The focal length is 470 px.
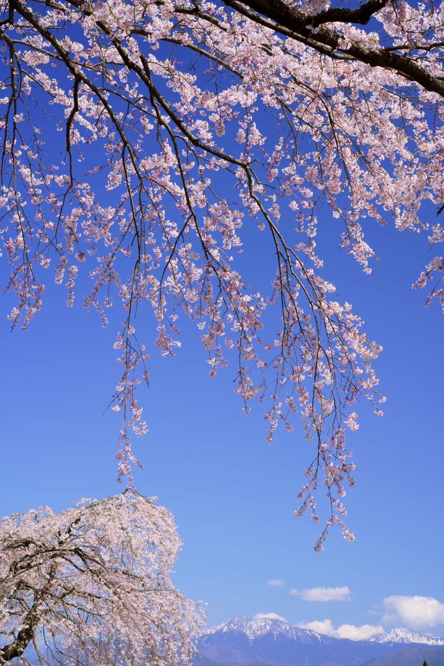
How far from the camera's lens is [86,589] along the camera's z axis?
7820 mm

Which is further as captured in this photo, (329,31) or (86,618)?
(86,618)

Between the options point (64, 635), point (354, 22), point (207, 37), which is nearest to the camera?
point (354, 22)

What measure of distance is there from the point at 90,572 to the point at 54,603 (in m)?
0.68

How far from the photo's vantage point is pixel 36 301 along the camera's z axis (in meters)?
5.93

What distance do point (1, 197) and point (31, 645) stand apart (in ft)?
22.8

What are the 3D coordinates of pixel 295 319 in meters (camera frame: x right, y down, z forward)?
(0.73, -0.14, 4.71)

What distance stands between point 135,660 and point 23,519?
3120 millimetres

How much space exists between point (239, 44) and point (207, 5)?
493mm

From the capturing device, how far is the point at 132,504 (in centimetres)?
942

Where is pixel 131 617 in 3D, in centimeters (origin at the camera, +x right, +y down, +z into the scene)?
(-146, 457, 757)

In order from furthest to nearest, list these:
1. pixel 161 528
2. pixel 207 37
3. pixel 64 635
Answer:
pixel 161 528
pixel 64 635
pixel 207 37

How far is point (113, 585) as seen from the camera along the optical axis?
7832 millimetres

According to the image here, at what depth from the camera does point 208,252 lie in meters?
4.71

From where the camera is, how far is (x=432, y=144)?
4984mm

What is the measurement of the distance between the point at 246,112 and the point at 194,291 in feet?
6.28

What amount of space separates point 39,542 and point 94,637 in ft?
5.79

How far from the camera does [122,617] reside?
25.1ft

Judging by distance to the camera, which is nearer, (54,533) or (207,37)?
(207,37)

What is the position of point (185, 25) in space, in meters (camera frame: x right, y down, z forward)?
(-0.33, -2.81, 4.31)

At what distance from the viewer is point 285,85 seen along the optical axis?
4672 mm

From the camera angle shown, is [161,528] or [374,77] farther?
[161,528]

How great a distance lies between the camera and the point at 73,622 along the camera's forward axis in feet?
23.4
